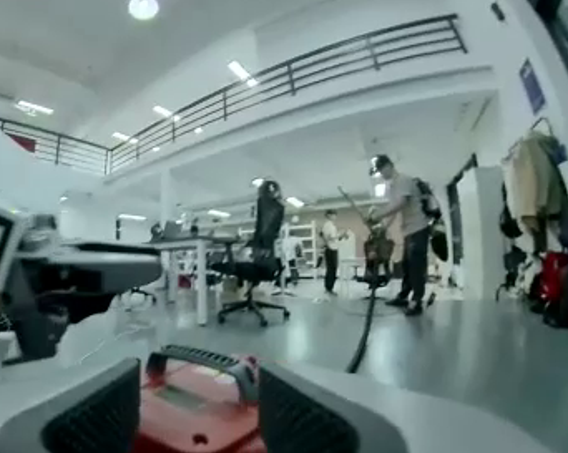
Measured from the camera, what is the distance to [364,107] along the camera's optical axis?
333.1 cm

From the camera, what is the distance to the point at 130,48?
4.695m

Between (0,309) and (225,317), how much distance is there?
85.34 inches

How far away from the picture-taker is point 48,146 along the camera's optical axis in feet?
13.617

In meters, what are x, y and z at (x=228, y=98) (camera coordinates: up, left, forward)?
(2.425, 0.924, 4.393)

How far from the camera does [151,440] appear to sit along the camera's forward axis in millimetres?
142

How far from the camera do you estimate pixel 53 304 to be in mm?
144

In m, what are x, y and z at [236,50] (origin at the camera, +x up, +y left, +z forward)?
(3.810, 0.778, 4.789)

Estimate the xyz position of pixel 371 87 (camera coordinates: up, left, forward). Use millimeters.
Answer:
(1805, -1235, 3226)

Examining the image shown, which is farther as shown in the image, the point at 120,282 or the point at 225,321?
the point at 225,321

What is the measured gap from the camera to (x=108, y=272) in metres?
0.168

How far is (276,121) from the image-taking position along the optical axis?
3786 mm

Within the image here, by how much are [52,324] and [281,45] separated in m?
5.247

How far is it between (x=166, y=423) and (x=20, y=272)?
0.183m

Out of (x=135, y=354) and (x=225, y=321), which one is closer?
(x=135, y=354)

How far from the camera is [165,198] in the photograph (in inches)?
177.02

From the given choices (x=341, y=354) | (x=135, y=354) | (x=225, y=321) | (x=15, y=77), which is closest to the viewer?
(x=135, y=354)

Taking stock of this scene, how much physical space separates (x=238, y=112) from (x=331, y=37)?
2051mm

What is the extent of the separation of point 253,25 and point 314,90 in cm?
217.9

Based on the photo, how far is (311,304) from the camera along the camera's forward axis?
3.051 metres

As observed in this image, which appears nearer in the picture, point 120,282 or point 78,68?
point 120,282

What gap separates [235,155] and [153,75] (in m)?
3.300

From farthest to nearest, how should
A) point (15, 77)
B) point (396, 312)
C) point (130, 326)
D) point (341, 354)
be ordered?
point (15, 77) → point (396, 312) → point (130, 326) → point (341, 354)
